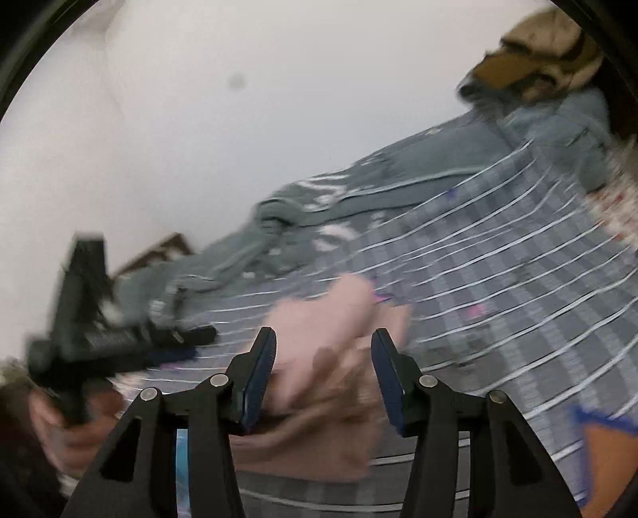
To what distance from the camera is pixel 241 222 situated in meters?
1.113

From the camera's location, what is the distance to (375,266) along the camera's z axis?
443 millimetres

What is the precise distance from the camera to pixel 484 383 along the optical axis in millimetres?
143

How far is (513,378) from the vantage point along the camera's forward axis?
127mm

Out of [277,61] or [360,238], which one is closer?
[360,238]

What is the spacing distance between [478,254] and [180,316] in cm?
87.3

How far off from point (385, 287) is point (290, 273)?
282 mm

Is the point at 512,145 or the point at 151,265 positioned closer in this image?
the point at 512,145

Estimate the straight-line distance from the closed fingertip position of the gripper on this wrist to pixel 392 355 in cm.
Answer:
4.8

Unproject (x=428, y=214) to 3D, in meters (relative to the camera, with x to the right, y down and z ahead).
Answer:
(0.186, -0.101, 0.403)

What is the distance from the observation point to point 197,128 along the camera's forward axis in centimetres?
91.4

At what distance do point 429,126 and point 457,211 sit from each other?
0.491 metres

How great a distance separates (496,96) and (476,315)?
18.40 inches

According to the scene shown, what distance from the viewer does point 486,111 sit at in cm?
36.5

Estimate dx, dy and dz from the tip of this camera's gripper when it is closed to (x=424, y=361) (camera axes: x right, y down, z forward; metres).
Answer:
(0.089, 0.045, 0.068)

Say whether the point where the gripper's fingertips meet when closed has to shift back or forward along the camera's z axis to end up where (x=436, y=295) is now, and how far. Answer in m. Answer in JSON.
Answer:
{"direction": "forward", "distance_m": 0.154}

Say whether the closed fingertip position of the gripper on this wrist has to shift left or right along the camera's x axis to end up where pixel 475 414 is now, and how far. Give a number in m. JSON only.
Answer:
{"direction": "right", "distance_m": 0.047}

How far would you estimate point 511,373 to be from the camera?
132mm

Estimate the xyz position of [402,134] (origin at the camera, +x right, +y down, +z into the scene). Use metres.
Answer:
(0.267, -0.464, 0.708)

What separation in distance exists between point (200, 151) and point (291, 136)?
493 millimetres

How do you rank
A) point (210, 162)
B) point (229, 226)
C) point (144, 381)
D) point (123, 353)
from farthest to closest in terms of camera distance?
point (229, 226)
point (210, 162)
point (144, 381)
point (123, 353)

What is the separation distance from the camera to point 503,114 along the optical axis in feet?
1.038

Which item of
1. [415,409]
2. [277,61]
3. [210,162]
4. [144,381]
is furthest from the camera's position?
[210,162]

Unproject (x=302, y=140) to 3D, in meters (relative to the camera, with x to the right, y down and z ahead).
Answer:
(-0.081, -0.493, 0.833)

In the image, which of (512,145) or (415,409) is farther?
(512,145)

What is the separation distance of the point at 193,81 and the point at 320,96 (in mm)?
677

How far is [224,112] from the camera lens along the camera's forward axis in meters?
0.848
